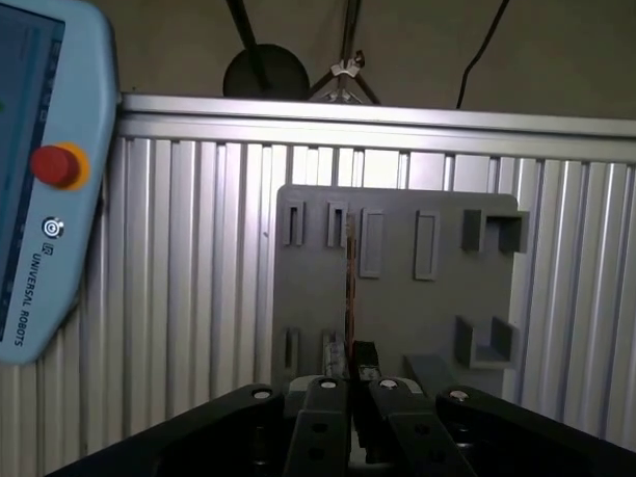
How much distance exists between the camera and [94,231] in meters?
0.356

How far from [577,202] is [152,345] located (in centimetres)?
39.6

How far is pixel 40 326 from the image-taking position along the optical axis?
326 mm

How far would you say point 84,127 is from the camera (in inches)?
12.20

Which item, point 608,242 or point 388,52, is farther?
point 388,52

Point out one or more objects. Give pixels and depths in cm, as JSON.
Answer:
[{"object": "teach pendant", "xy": [34, 178], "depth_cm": 31.6}, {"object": "grey fixture plate", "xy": [398, 292], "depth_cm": 35.4}]

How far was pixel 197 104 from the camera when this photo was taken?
1.149 ft

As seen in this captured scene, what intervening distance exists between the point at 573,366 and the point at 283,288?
0.889ft

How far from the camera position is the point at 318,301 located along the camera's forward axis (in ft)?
1.161

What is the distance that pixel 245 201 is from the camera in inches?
14.05

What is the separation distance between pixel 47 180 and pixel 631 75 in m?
1.481

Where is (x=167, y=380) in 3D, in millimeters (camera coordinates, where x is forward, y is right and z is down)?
(368, -136, 129)

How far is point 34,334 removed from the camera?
1.073ft

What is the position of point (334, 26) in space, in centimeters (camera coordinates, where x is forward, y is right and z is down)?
(116.2, 4.5, -59.8)

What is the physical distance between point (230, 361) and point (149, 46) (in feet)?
3.766

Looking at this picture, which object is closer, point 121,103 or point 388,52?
point 121,103

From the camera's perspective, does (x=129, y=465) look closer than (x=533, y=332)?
Yes

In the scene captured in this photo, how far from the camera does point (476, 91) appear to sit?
3.860 ft
